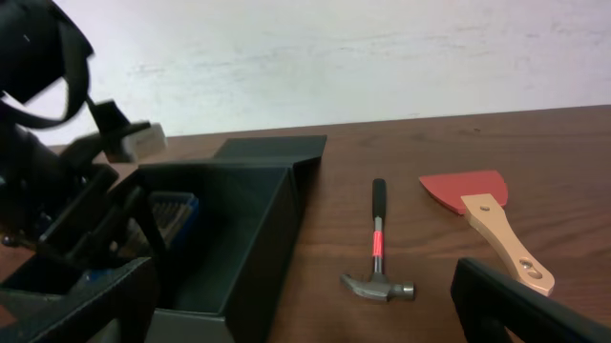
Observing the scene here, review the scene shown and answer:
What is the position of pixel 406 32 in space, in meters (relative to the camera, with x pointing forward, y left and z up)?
(0.510, -0.171, 0.228)

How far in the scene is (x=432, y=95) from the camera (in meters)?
0.56

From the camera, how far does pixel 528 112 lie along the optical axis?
1.789 ft

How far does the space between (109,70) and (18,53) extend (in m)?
0.50

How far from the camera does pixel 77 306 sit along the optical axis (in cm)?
6.5

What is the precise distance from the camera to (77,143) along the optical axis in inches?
9.81

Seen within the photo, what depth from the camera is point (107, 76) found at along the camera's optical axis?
62.3cm

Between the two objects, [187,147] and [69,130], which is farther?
[69,130]

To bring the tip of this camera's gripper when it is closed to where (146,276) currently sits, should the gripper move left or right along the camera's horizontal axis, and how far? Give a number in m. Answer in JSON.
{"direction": "left", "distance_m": 0.045}

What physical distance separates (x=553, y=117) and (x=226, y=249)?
566 millimetres

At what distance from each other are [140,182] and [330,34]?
37.8 centimetres

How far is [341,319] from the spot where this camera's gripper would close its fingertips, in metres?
0.19

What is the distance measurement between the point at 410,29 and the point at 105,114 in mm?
460

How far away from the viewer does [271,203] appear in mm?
272

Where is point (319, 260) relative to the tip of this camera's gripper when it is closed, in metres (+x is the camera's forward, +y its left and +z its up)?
(0.225, -0.017, -0.059)

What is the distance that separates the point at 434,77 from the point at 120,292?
57.6 cm

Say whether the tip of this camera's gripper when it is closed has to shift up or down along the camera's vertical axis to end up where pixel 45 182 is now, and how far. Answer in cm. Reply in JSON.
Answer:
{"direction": "up", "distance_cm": 2.7}

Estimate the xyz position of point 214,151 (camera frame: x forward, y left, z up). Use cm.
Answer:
(57.9, 16.5, 3.4)

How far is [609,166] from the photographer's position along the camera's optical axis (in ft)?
1.27

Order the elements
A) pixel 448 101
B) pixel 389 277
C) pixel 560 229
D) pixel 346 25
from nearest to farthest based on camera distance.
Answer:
1. pixel 389 277
2. pixel 560 229
3. pixel 346 25
4. pixel 448 101

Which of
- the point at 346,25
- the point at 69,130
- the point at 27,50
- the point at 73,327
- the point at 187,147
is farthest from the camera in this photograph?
the point at 69,130

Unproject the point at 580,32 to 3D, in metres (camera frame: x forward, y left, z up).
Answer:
(0.480, -0.434, 0.215)

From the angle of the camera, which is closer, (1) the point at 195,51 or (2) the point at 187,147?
(1) the point at 195,51

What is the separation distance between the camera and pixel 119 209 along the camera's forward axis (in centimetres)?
22.4

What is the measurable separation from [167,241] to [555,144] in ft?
1.73

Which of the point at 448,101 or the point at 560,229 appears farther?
the point at 448,101

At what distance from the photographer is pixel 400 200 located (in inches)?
15.13
